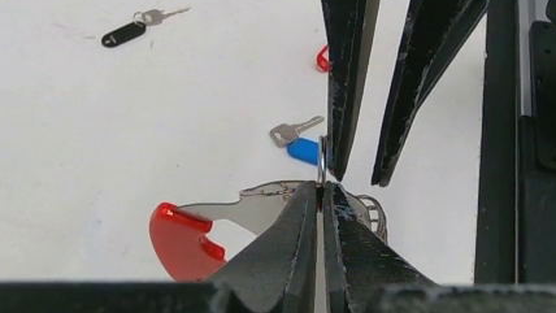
How far does the hand have to reach forward to get level with the blue key at (303, 150)? (in mm) Roughly is fine.
About 196 mm
Side of the blue key at (303, 150) with respect to the end effector: left or right?
Left
